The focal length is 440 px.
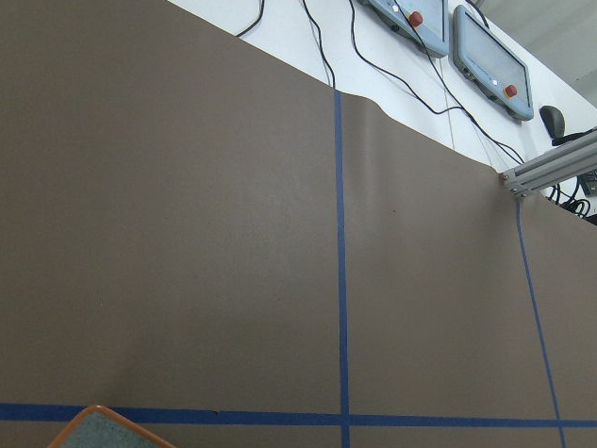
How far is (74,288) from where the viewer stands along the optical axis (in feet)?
1.048

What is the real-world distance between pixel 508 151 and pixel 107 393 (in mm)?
1047

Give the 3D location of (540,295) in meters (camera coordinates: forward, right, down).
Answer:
(0.711, 0.395, 0.117)

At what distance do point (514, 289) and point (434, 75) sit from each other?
53.2 centimetres

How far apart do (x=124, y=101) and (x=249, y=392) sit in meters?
0.279

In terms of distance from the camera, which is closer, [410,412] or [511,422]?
[410,412]

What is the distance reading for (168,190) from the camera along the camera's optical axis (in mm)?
389

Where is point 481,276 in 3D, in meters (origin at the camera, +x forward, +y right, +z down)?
(0.628, 0.263, 0.076)

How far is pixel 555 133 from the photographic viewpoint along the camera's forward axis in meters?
1.259

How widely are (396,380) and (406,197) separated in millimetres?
239

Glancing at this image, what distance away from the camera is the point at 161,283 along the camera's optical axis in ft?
1.176

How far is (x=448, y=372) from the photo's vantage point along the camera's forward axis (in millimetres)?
522

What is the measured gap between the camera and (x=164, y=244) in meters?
0.370

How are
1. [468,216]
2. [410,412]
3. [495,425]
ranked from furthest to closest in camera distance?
[468,216] → [495,425] → [410,412]

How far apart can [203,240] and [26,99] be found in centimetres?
17.8

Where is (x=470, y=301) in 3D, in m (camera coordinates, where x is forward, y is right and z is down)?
(0.594, 0.233, 0.105)

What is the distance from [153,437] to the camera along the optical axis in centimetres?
26.1

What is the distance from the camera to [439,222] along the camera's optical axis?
24.09 inches

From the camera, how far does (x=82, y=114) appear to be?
1.204 feet

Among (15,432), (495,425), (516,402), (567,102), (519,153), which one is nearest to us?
(15,432)

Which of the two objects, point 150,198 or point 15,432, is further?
point 150,198

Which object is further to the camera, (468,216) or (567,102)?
(567,102)

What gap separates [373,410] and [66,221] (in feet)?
1.094
